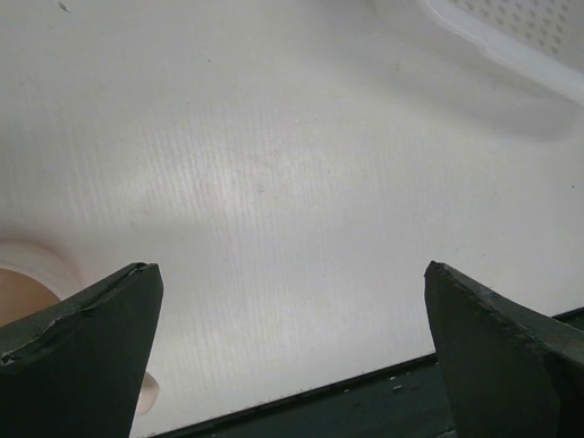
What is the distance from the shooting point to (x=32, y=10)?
28.0 centimetres

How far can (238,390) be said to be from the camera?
34.1cm

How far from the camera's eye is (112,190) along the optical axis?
0.993 ft

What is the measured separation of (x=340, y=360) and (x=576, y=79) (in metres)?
0.24

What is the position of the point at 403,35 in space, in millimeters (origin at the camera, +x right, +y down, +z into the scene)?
(83, -136, 364)

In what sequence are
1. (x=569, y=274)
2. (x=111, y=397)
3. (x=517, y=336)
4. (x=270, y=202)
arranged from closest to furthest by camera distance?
(x=517, y=336), (x=111, y=397), (x=270, y=202), (x=569, y=274)

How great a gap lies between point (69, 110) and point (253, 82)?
0.12m

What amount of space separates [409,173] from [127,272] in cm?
28.3

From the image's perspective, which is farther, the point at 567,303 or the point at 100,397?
the point at 567,303

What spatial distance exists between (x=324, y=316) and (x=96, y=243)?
0.16 meters

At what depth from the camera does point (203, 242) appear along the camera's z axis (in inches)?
12.77

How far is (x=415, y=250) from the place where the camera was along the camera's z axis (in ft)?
1.25

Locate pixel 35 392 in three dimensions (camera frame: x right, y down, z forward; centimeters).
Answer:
(-4.2, 2.8, 8.0)

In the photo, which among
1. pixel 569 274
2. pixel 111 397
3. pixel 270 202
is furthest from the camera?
pixel 569 274

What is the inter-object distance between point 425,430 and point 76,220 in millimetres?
311

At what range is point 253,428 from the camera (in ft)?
1.14

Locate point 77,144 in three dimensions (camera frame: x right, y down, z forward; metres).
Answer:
(-0.128, -0.044, 0.294)

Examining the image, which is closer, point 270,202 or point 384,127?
point 270,202

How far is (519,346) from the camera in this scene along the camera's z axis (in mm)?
86

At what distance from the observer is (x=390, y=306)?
378mm

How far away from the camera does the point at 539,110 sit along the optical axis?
41.5 cm

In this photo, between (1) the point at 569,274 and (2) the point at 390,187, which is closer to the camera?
(2) the point at 390,187

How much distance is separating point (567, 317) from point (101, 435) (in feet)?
1.47
